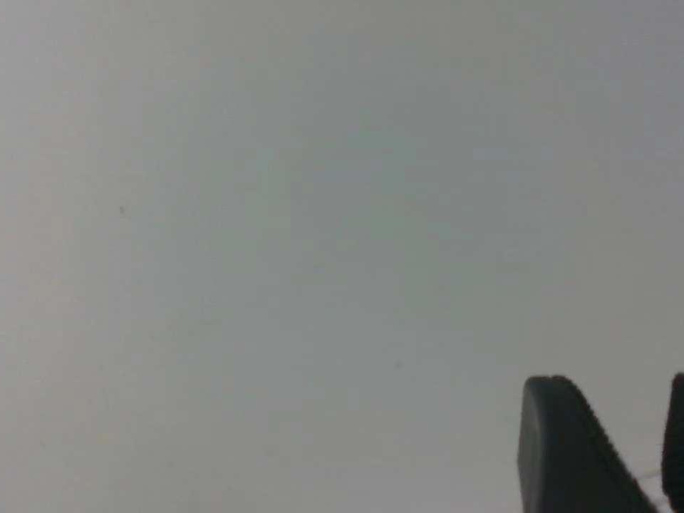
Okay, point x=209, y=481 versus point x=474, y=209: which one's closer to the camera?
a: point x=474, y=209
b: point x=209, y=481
a
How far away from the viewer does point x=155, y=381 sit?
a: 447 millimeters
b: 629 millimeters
b
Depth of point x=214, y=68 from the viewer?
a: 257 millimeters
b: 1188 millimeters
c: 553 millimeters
c
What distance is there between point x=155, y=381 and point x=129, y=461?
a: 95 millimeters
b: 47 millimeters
a
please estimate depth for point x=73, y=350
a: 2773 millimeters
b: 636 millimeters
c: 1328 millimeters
b
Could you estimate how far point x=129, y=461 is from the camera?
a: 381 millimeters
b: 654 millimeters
b
